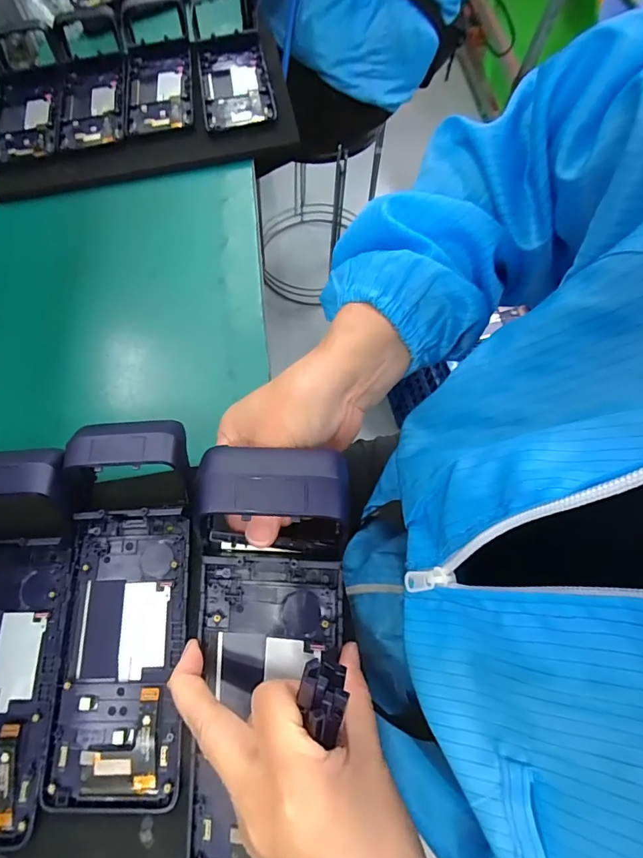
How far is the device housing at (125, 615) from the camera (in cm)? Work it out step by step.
Edges: (127, 423), (110, 809)
Actual span ≈ 24.0 cm
Apparent span = √((127 - 110)² + (809 - 423)²) = 386 px
Focal length ≈ 440 px
Distance = focal length × actual span / apparent span = 440 × 24.0 / 386 = 27.4 cm
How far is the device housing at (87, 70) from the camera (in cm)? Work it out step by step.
Edges: (87, 8), (94, 148)
Actual span ≈ 17.2 cm
Apparent span = √((94 - 87)² + (148 - 8)²) = 140 px
Distance = focal length × actual span / apparent span = 440 × 17.2 / 140 = 54.1 cm
